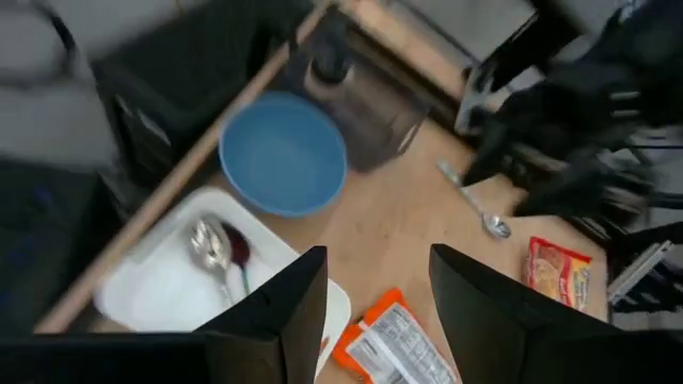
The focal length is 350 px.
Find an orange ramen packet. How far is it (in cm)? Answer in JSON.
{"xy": [556, 276], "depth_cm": 56.3}
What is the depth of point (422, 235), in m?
0.526
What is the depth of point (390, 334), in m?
0.418
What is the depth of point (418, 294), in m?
0.486
